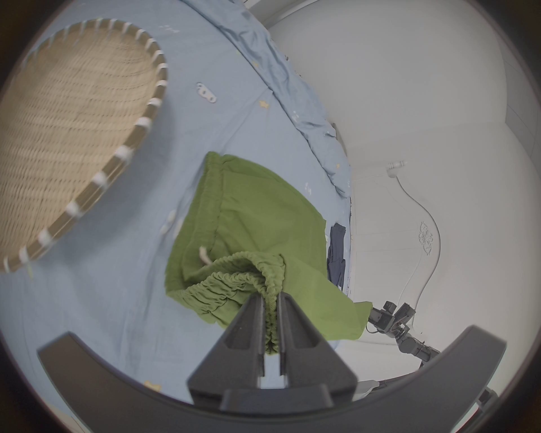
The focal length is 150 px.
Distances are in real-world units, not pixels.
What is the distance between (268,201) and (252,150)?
117 millimetres

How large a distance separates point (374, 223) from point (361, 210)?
0.561 feet

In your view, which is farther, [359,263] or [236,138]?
[359,263]

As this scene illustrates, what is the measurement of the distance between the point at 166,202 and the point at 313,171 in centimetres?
53.9

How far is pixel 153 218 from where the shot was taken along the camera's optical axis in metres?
0.14

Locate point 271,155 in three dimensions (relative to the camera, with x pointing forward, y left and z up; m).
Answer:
(0.352, -0.003, 0.155)

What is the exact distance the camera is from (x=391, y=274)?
737 millimetres

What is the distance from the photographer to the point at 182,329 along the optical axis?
0.14 m

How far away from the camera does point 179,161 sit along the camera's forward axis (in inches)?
6.91

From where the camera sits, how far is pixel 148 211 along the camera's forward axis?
0.14 m

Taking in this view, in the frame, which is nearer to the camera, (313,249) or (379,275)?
(313,249)

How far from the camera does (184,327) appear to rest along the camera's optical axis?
0.15 m

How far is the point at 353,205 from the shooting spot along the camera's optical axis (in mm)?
1149

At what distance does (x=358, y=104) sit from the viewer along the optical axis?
3.542 ft

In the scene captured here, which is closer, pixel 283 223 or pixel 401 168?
pixel 283 223

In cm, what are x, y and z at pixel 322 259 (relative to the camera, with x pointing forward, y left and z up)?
(50.7, -19.0, -15.6)

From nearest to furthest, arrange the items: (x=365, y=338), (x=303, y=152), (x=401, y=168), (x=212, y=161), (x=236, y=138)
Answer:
(x=212, y=161)
(x=236, y=138)
(x=303, y=152)
(x=365, y=338)
(x=401, y=168)

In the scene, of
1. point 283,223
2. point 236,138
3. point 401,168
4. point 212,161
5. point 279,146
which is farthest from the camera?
point 401,168

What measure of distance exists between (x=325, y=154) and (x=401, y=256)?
827 mm

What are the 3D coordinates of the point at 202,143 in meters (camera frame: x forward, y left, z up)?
(0.206, 0.108, 0.116)

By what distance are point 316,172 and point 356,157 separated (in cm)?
122.6

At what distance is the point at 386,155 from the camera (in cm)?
115.8

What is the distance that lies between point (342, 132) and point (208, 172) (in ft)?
5.78
